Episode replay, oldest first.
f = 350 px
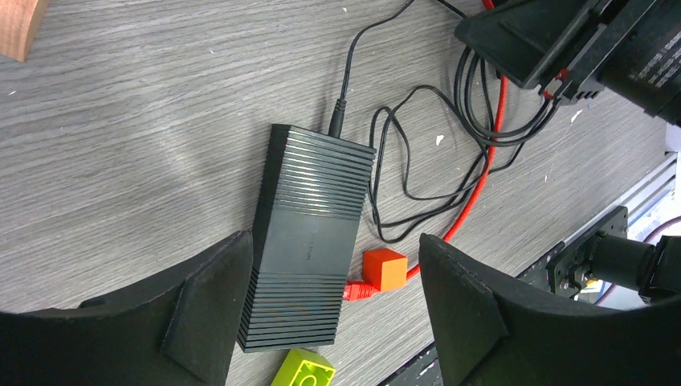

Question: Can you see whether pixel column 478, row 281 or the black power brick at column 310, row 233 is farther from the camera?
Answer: The black power brick at column 310, row 233

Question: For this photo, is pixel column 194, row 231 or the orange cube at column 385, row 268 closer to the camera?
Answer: Pixel column 194, row 231

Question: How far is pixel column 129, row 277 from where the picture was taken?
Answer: About 192 mm

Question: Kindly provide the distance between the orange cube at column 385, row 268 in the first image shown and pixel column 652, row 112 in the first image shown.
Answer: About 188 mm

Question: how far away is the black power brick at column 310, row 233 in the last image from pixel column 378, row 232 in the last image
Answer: About 78 mm

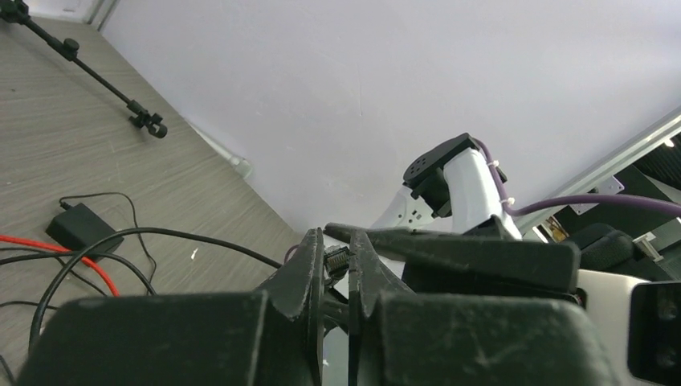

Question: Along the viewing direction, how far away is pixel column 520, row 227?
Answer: About 767 mm

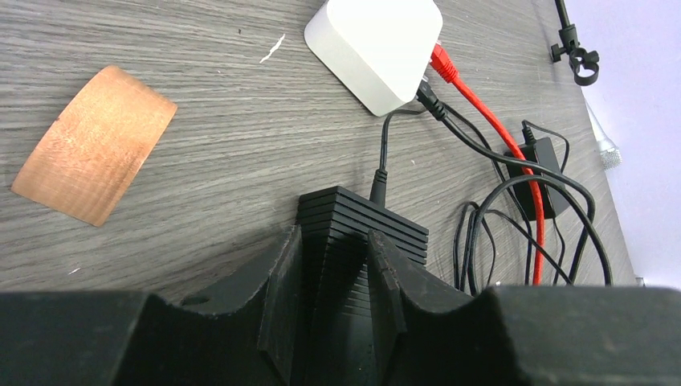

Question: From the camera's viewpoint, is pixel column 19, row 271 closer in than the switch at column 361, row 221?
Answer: Yes

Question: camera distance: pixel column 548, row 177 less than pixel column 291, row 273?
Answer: No

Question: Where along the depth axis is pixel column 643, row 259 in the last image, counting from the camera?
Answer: About 647 mm

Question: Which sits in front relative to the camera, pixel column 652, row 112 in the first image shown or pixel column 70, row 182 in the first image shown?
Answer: Pixel column 70, row 182 in the first image shown

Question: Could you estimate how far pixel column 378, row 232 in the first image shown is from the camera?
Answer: About 277 mm

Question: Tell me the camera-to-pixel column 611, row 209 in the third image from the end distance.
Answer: About 511 mm

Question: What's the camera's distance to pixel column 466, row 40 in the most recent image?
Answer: About 331 mm

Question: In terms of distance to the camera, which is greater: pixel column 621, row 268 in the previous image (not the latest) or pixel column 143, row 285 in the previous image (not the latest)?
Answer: Pixel column 143, row 285 in the previous image (not the latest)

